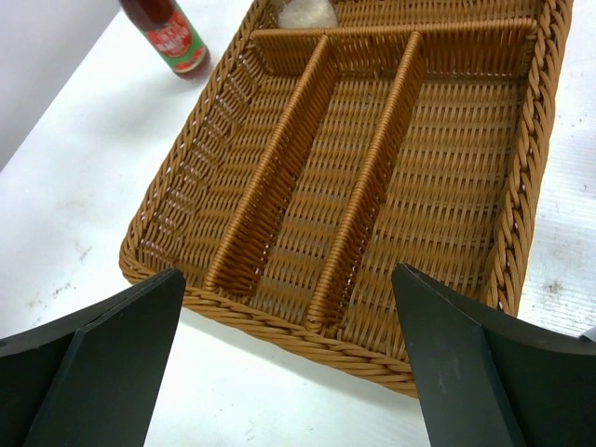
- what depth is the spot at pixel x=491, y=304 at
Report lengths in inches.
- ~8 in
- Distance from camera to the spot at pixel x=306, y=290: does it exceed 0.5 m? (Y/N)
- N
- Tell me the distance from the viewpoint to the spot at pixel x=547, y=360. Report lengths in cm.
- ~6 cm
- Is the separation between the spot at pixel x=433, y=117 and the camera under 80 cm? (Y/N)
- Y
